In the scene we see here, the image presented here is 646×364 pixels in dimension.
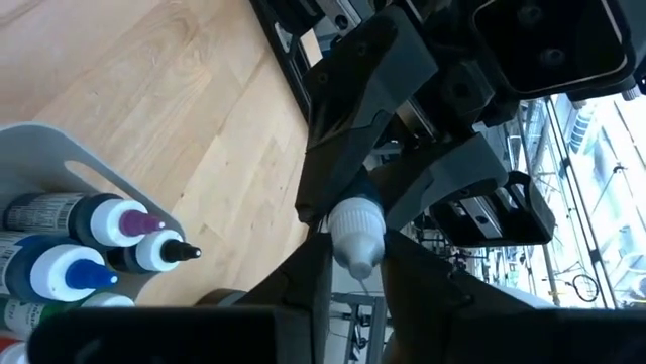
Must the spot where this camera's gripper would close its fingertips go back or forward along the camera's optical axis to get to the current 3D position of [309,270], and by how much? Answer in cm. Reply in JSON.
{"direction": "back", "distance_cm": 3.6}

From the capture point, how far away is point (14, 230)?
201mm

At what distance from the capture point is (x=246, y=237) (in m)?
0.46

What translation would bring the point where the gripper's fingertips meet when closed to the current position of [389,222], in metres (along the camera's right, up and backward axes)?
(0.013, 0.004, -0.012)

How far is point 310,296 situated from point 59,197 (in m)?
0.21

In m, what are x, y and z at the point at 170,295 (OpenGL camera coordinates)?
(-0.158, -0.114, -0.332)

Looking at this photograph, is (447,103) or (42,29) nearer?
(447,103)

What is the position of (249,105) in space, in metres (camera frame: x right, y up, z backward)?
(-0.107, 0.112, -0.466)

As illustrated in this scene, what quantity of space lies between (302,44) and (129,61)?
346 mm

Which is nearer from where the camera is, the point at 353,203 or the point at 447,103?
the point at 353,203

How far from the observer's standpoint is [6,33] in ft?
0.70

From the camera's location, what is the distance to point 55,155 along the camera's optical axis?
0.18m

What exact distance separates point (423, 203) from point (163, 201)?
0.28 metres

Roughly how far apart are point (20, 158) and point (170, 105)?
0.545 ft

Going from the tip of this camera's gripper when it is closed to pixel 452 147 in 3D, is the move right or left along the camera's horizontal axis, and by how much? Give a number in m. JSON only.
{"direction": "right", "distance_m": 0.043}

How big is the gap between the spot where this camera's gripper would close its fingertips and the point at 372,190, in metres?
0.02

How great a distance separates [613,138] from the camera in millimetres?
3324

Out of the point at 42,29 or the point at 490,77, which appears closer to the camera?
the point at 490,77

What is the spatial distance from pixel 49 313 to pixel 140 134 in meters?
0.17

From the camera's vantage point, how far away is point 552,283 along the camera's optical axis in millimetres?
3432

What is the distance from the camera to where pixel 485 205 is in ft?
0.56

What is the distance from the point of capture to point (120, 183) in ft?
0.67

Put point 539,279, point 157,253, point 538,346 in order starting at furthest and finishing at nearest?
point 539,279, point 157,253, point 538,346

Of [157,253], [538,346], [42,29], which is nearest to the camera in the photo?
[538,346]

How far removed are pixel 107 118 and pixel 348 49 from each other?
0.24 m

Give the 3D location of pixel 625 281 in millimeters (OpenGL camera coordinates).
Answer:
(2869, -926, -3081)

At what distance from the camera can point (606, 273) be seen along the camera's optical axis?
3.19 meters
